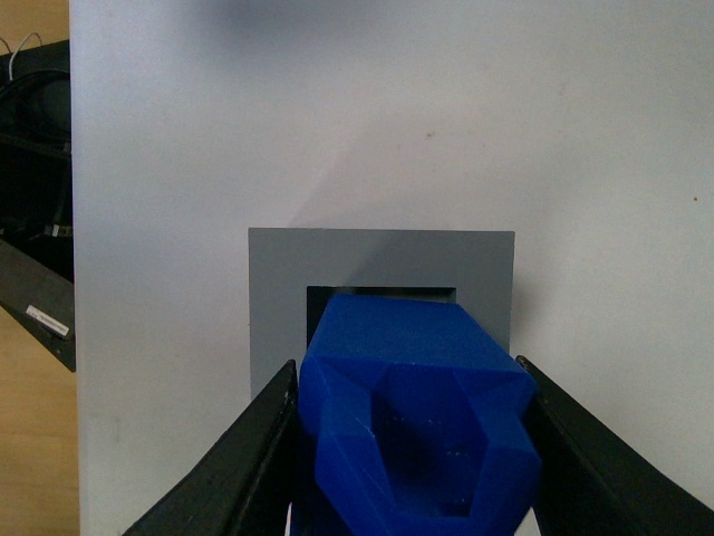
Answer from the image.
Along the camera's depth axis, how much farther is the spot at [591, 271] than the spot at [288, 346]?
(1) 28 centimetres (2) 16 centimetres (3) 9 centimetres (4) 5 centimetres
3
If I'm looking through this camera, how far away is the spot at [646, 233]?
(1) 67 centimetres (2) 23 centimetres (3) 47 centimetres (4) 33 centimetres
2
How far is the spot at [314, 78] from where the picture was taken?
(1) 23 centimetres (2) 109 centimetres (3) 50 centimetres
1
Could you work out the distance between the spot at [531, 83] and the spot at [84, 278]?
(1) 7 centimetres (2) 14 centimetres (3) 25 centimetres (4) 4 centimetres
3
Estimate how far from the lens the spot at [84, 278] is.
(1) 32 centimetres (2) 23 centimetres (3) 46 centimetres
2
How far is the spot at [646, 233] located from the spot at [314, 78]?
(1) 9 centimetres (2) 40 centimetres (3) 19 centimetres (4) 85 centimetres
3
